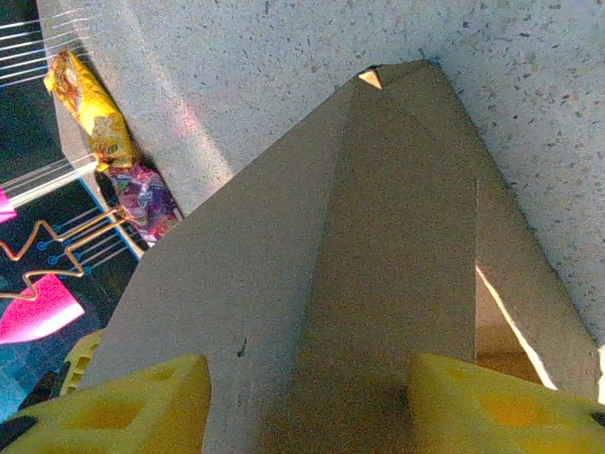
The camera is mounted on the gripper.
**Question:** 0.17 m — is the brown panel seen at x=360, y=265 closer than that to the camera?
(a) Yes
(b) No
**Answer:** (a) Yes

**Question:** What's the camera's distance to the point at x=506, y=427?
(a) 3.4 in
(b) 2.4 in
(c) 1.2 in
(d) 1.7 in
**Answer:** (b) 2.4 in

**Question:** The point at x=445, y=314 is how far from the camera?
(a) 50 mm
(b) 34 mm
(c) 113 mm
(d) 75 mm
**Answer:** (c) 113 mm

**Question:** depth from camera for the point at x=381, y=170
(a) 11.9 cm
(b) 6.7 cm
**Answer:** (a) 11.9 cm

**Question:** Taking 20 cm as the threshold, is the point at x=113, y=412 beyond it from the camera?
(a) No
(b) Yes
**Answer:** (a) No

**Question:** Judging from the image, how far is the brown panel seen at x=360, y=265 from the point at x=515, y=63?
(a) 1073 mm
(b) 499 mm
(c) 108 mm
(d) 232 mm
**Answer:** (c) 108 mm

